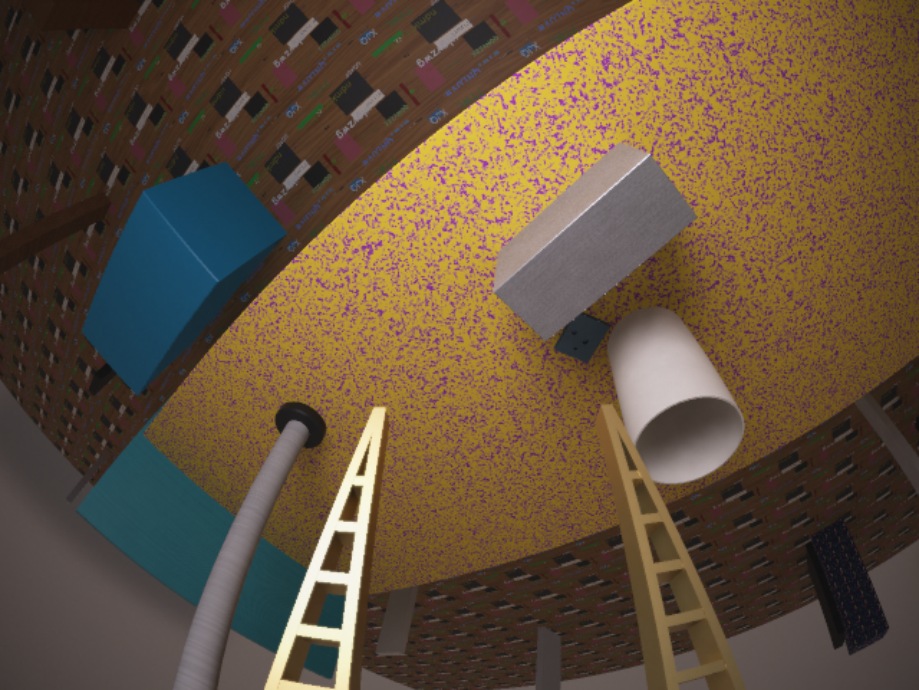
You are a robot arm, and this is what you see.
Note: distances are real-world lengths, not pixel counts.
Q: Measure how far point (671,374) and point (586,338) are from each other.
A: about 16.5 cm
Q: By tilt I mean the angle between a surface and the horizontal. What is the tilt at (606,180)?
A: about 90°
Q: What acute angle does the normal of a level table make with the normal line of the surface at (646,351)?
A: about 89°
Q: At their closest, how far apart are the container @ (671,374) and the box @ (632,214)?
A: about 9.5 cm
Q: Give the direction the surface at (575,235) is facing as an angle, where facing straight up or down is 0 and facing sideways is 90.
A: about 0°
